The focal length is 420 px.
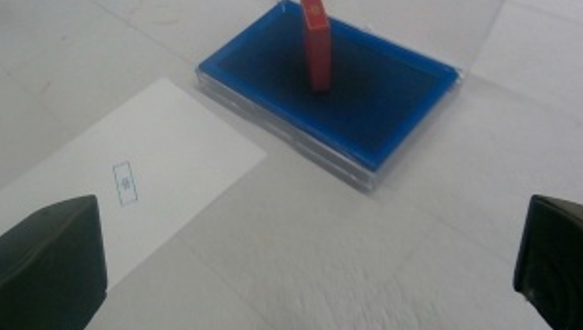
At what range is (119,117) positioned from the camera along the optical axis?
0.27 metres

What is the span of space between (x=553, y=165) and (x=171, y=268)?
0.20m

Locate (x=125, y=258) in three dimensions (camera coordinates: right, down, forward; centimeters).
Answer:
(-8.5, 4.8, 20.7)

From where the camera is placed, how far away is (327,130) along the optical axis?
0.22 meters

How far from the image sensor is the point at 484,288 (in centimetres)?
18.3

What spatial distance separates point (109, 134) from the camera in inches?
10.19

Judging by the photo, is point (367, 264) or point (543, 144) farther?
point (543, 144)

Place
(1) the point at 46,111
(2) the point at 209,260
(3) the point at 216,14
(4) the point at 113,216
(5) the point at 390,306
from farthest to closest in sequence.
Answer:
(3) the point at 216,14 → (1) the point at 46,111 → (4) the point at 113,216 → (2) the point at 209,260 → (5) the point at 390,306

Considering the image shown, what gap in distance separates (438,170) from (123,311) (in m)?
0.17

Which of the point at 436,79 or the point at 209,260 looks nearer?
the point at 209,260

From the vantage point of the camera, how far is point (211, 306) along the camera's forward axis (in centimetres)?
18.8

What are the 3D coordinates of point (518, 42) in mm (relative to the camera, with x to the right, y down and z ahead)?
(143, -77, 271)

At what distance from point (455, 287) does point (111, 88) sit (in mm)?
246

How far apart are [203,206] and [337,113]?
0.289 ft

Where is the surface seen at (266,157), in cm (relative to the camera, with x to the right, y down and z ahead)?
(-1.4, -0.4, 23.5)

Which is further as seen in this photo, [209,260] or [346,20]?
[346,20]

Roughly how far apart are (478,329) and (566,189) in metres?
0.09

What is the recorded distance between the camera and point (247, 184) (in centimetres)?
22.6

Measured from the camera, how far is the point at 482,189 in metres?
0.21

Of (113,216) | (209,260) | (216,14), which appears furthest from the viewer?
(216,14)

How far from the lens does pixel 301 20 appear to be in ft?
0.92

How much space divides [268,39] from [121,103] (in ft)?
0.35

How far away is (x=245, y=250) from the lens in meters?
0.20
